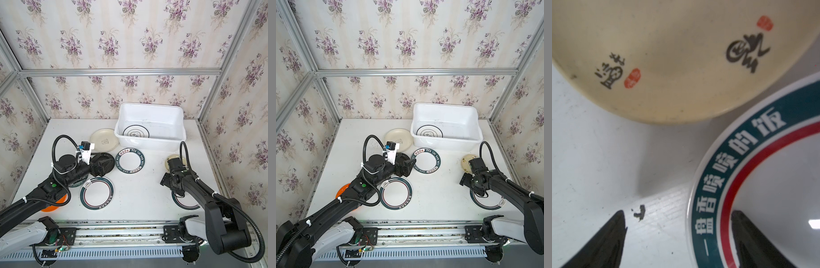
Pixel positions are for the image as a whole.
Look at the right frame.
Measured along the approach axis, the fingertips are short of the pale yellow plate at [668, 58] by 3.2 cm.
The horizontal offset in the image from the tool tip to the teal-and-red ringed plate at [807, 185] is 7.8 cm to the right.
